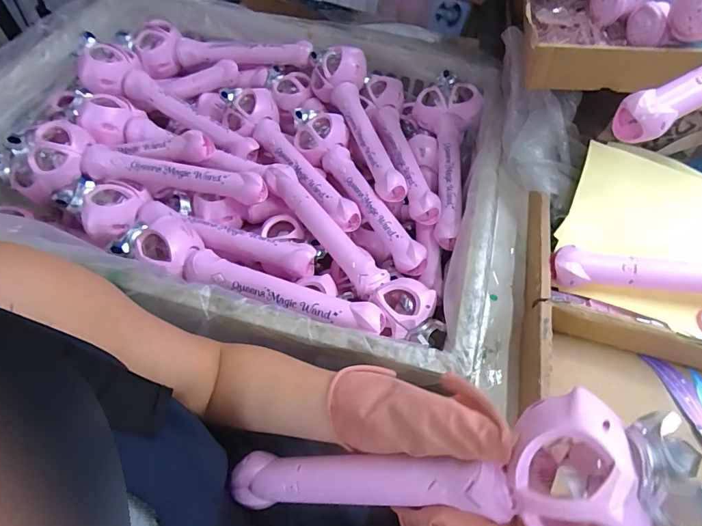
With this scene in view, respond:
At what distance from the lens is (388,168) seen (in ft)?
2.091

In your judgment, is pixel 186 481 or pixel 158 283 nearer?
pixel 186 481

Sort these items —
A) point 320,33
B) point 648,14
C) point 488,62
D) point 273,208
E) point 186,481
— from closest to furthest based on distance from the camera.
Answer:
point 186,481, point 648,14, point 273,208, point 488,62, point 320,33

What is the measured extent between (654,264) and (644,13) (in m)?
0.297

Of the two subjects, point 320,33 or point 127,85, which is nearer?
point 127,85

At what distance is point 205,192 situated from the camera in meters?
0.623

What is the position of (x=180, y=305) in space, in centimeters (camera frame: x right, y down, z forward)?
(-19.4, 4.9, 47.0)

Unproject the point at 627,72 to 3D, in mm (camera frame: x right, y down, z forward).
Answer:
(330, -227, 482)

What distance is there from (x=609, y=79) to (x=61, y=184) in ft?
2.499

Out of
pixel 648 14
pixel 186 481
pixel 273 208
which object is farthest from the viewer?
pixel 273 208

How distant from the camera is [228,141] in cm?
70.6

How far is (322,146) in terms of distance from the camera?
0.682 meters

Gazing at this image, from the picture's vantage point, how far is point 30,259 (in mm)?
232

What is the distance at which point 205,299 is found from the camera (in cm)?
47.2

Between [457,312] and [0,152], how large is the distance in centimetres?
75.4

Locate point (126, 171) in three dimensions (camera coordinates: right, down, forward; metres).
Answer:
(-0.330, -0.135, 0.610)

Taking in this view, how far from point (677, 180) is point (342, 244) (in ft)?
1.527

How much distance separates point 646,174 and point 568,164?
4.05 inches

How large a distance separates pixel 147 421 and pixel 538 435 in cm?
24.2

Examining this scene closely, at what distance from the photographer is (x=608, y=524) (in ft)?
0.713

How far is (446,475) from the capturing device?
28.6 centimetres

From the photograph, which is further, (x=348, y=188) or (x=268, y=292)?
(x=348, y=188)

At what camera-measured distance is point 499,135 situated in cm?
61.0
